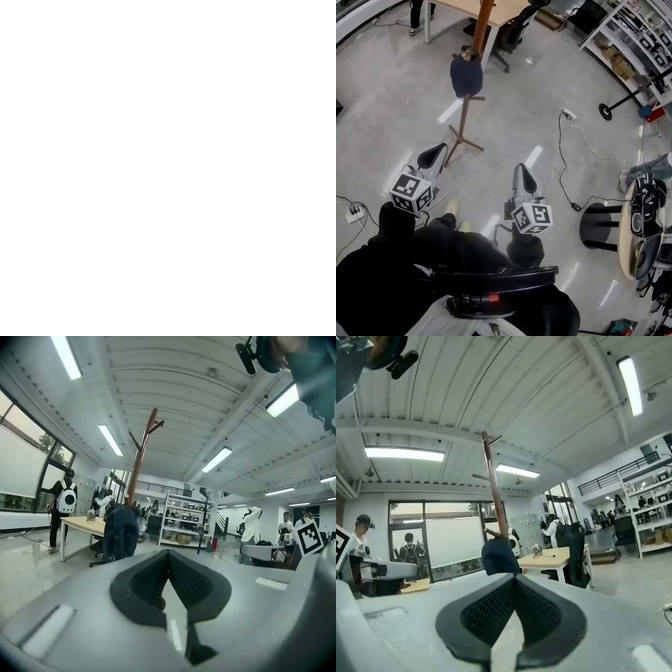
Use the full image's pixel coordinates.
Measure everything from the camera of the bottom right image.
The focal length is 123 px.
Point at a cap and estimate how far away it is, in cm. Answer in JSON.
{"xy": [499, 556], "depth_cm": 40.8}
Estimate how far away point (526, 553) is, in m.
3.722
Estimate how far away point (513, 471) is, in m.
2.606
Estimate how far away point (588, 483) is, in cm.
559.5
